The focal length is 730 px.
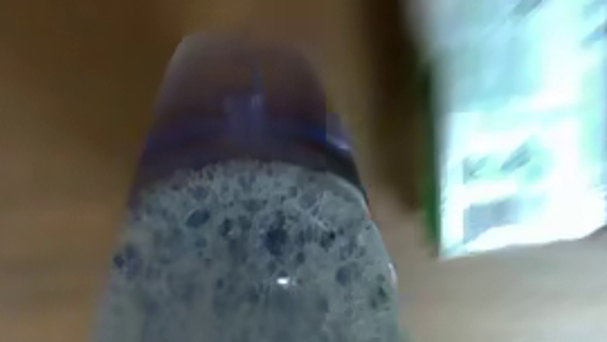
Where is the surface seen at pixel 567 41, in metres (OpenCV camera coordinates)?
(0.072, -0.035, 0.207)

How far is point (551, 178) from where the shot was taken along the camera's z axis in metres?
0.218

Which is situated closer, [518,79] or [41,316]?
[518,79]

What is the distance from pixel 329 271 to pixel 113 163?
149 millimetres

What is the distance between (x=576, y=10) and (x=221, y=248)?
0.153 m

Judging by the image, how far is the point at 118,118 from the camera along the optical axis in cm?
22.1

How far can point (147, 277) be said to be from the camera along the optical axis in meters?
0.087

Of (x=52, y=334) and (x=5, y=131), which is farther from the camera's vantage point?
(x=52, y=334)

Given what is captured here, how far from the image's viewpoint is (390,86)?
9.15 inches

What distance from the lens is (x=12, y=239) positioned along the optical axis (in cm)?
22.7

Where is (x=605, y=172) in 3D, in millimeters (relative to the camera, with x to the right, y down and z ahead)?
(88, 1, 220)

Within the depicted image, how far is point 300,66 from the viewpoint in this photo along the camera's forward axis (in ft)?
0.741

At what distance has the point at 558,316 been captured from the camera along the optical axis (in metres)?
0.268

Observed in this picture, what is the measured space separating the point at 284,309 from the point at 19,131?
160 mm

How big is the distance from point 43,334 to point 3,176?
56 millimetres

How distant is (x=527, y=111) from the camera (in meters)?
0.211
